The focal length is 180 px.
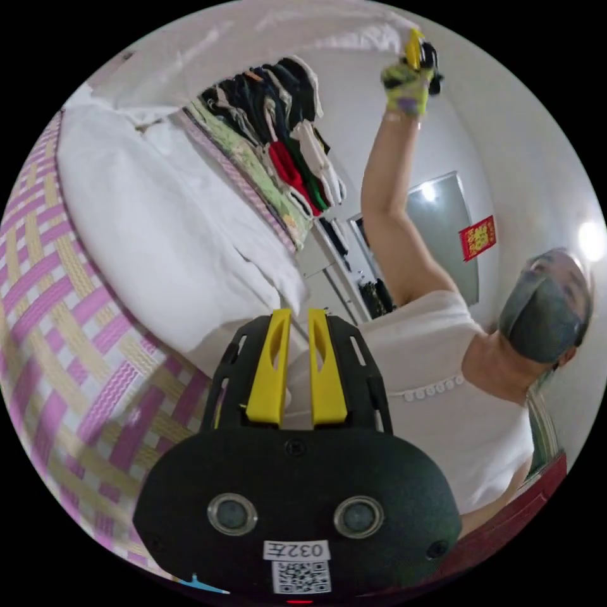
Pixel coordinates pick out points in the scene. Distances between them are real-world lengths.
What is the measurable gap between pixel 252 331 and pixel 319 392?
53 millimetres

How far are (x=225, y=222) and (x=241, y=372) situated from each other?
11.56 inches

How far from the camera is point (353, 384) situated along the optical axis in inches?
2.89

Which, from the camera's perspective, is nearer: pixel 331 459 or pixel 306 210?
pixel 331 459

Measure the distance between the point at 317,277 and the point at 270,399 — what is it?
168.3 centimetres

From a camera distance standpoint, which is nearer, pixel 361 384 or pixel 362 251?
pixel 361 384

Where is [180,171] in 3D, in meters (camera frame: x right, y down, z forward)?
(-0.202, -0.223, 0.188)

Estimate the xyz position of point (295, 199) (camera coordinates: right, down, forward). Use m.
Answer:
(-0.044, -0.462, 0.661)

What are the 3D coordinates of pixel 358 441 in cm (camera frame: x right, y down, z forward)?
(1.7, 4.3, 4.7)

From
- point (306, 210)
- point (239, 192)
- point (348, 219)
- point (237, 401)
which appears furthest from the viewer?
point (348, 219)

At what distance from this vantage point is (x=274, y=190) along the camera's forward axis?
22.04 inches

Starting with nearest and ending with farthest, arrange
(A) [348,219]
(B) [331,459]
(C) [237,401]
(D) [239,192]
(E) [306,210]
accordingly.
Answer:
(B) [331,459], (C) [237,401], (D) [239,192], (E) [306,210], (A) [348,219]

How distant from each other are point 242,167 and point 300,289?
462mm

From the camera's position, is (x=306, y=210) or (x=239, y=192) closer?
(x=239, y=192)

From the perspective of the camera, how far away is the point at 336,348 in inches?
3.62

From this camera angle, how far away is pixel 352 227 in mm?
1779

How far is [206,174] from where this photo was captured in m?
0.26

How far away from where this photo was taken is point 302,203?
719 millimetres

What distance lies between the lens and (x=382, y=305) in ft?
5.71

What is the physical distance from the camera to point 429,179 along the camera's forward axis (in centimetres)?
136.2

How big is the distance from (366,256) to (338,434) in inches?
82.77

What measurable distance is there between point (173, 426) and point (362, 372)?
159mm

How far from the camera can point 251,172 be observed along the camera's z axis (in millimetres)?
474
